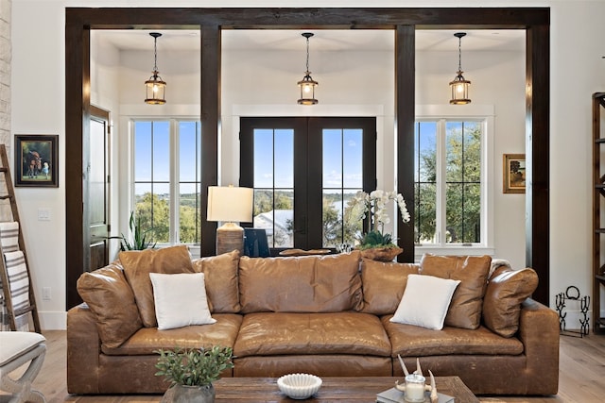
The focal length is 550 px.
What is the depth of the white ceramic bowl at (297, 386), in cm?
241.6
